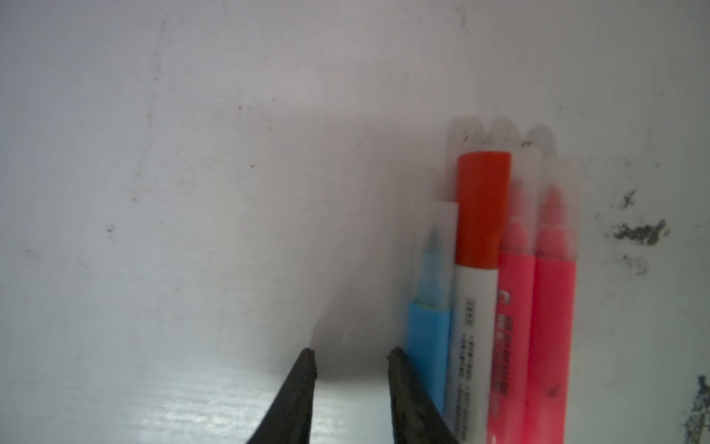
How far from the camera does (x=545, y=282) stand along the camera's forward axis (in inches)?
3.63

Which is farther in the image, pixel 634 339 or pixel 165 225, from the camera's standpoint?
pixel 634 339

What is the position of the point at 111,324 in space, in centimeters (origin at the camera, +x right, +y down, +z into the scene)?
(-8.7, 3.6, 8.9)

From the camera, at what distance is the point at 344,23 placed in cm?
9.3

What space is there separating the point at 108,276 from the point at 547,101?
0.179m

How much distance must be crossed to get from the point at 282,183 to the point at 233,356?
0.064m

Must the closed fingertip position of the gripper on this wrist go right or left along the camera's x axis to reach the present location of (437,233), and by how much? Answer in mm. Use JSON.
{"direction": "right", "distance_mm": 32}

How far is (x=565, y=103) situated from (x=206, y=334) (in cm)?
16.6

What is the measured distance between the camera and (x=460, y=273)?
0.292 feet

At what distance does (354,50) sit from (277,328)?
103 mm

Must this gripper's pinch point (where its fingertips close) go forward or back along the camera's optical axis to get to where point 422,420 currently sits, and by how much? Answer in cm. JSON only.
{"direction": "back", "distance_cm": 3.3}

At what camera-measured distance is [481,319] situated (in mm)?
88

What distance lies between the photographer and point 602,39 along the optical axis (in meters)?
0.103

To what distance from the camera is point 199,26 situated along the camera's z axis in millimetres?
88

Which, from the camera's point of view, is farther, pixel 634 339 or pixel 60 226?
pixel 634 339

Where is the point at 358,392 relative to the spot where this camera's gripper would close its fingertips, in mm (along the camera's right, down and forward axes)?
(3, 16, 7)

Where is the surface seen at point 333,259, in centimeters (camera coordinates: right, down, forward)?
(-0.8, 1.5, 9.7)

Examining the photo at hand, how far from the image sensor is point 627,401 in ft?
0.363

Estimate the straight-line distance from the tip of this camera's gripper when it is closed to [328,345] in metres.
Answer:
0.011

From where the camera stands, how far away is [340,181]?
96 millimetres

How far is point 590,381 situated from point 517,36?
140 mm

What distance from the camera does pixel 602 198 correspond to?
10.6cm

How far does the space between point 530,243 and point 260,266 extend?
102 millimetres

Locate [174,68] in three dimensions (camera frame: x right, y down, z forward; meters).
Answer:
(-0.063, -0.049, 0.088)
